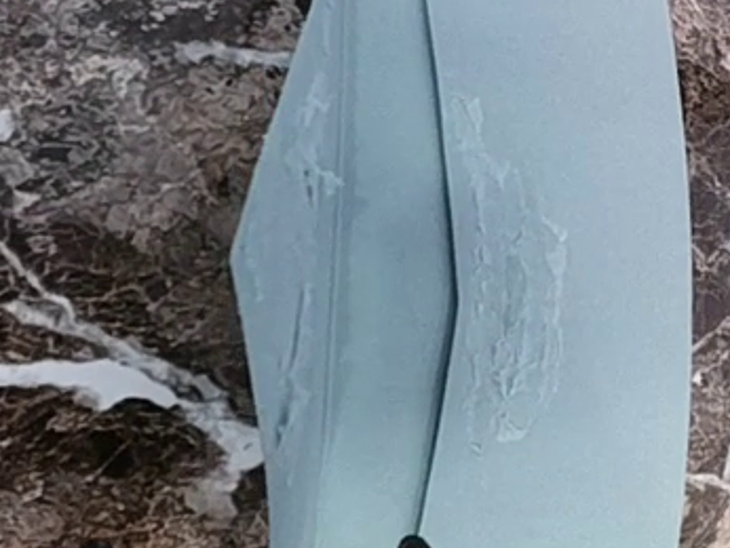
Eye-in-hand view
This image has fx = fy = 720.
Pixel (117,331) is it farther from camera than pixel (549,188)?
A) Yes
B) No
B
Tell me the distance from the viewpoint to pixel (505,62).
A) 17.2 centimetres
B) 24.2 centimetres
A
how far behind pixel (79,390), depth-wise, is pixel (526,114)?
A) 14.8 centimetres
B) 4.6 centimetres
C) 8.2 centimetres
B
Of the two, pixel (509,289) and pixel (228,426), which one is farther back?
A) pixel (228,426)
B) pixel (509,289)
B
